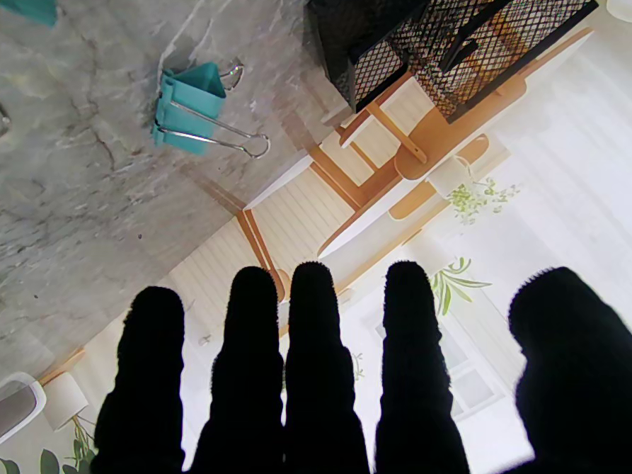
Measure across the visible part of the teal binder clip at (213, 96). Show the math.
Actual span ≈ 4.1 cm
Opposite edges: (210, 143), (216, 66)
Apparent span = √((216 - 210)² + (143 - 66)²) = 77 px
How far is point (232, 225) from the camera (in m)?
0.562
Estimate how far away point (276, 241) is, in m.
0.553
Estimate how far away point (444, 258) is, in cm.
48.5
